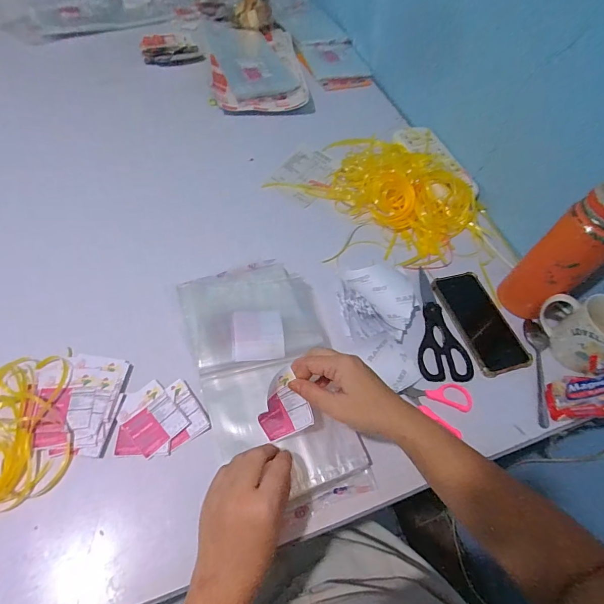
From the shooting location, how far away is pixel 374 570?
0.484 metres

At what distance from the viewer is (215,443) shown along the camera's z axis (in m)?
0.426

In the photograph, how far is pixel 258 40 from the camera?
0.948m

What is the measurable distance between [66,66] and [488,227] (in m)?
0.935

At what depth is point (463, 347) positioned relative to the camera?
533mm

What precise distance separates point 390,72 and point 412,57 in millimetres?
84

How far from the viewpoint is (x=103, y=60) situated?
2.766ft

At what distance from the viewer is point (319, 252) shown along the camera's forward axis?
0.612 metres

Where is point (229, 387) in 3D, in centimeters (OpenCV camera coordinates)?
(-8.8, 10.4, 45.6)

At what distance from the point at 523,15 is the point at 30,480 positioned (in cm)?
91.3

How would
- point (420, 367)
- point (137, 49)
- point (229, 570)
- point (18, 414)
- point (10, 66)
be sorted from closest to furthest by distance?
1. point (229, 570)
2. point (18, 414)
3. point (420, 367)
4. point (10, 66)
5. point (137, 49)

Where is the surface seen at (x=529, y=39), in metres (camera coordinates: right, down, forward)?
(0.352, -0.407, 0.579)

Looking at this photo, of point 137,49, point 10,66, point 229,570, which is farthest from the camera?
point 137,49

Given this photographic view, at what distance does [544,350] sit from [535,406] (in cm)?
9.9

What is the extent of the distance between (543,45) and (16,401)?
851mm

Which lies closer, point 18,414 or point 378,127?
point 18,414

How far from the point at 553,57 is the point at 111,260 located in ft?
2.417

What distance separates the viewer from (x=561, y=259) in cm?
49.7

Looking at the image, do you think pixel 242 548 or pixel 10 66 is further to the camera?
pixel 10 66

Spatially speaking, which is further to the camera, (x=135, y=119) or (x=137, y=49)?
(x=137, y=49)

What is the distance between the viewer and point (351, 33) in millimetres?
978

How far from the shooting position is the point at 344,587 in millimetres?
429

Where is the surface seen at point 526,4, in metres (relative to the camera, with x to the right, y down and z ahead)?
(0.344, -0.456, 0.573)
